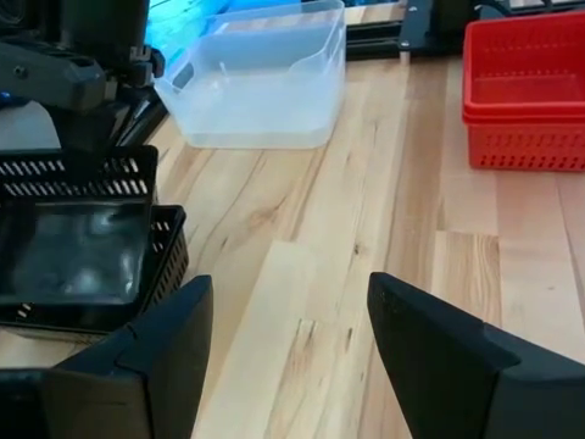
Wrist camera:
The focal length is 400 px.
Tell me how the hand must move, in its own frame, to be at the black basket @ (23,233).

8.0in left, 2.6in down, 8.3in forward

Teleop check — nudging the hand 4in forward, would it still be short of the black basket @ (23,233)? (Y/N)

Y

